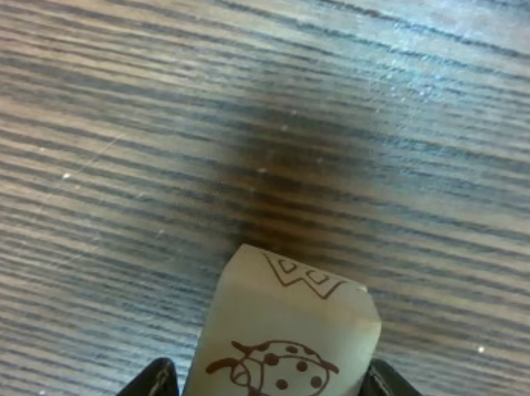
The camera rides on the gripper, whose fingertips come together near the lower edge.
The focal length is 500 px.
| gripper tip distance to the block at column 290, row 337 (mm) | 14 |
